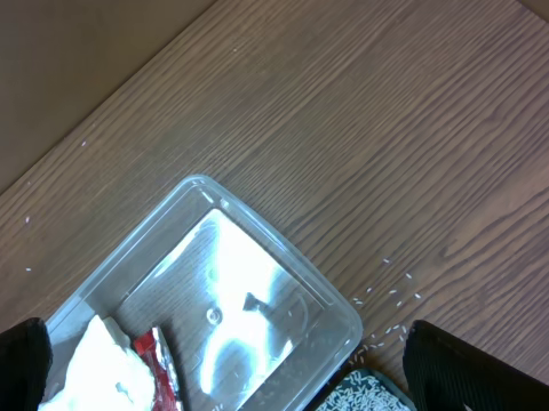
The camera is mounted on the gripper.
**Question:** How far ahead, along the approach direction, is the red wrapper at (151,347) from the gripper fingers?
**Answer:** 19.3 cm

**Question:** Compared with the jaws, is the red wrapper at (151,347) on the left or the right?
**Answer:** left

